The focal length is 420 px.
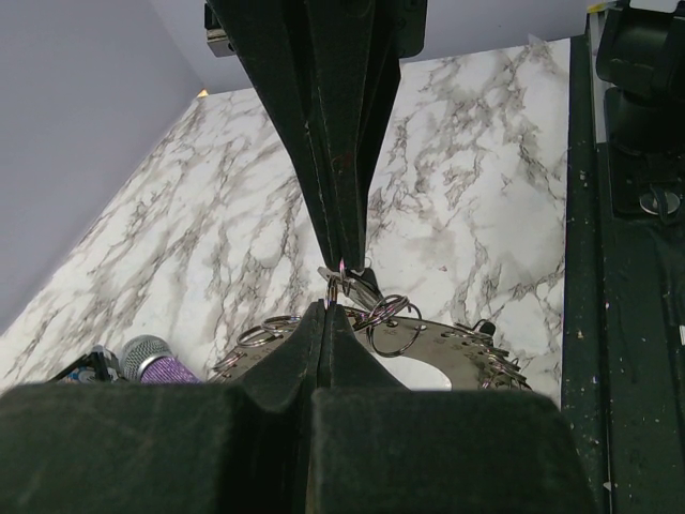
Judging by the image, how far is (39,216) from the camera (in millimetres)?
637

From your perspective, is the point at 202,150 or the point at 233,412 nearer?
the point at 233,412

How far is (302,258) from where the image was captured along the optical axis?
48.9 centimetres

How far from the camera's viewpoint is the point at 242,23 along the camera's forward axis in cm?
9.9

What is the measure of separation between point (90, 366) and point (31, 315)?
237 mm

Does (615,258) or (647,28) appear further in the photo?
(615,258)

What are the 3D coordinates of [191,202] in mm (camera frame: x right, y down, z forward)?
(-237, -91, 642)

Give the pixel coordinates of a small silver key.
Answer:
(359,283)

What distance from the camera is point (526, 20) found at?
2.079 ft

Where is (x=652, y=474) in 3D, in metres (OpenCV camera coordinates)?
(0.199, 0.138, 0.269)

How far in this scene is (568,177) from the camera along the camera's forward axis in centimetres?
44.0

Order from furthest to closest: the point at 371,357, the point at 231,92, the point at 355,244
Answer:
the point at 231,92, the point at 355,244, the point at 371,357

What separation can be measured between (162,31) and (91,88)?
0.215m

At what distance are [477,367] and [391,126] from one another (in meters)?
0.480

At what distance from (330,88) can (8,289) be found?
0.703m

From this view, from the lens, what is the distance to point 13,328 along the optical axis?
0.591 meters

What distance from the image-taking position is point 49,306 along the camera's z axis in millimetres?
594

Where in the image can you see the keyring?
(450, 353)

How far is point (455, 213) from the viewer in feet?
1.494
